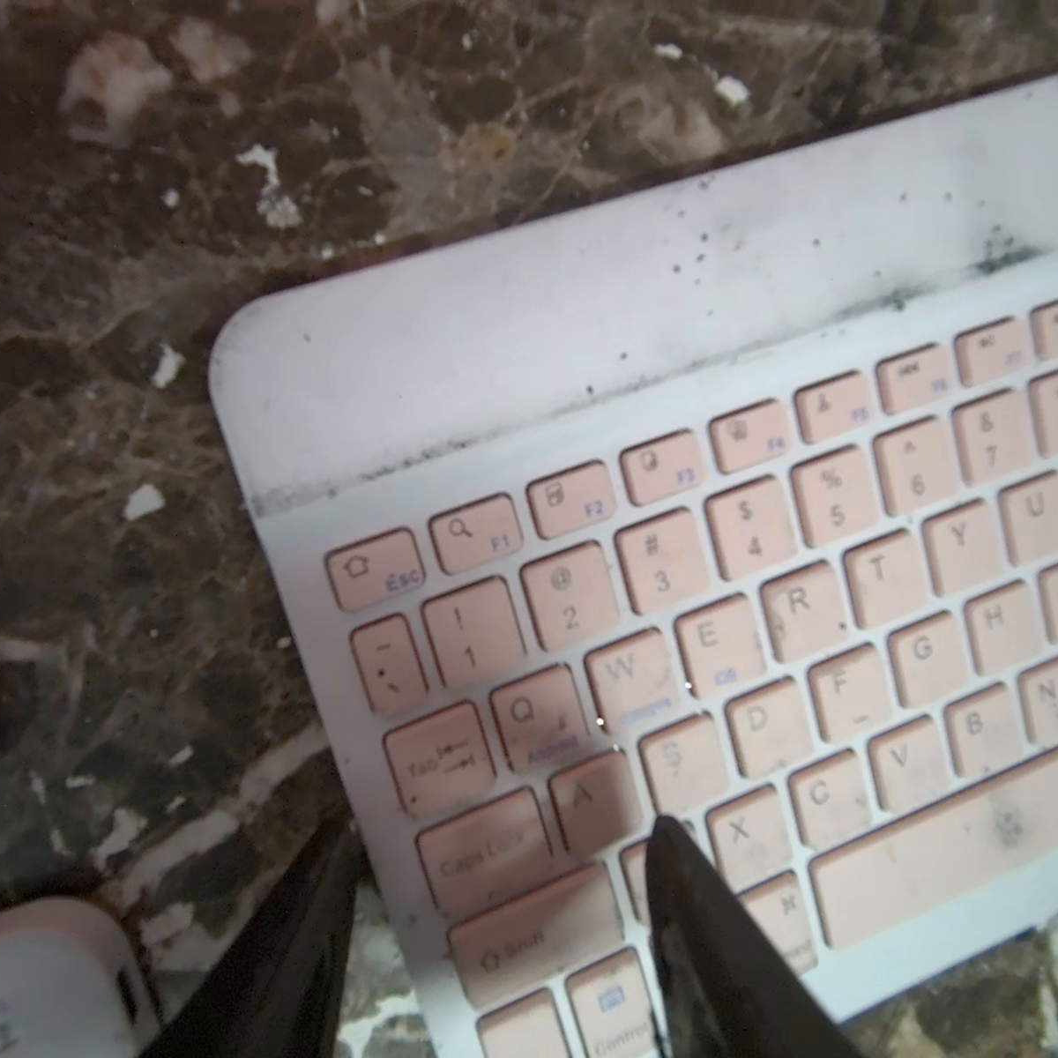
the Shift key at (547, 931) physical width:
14 mm
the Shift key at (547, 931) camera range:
102 mm
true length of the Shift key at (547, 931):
29 mm
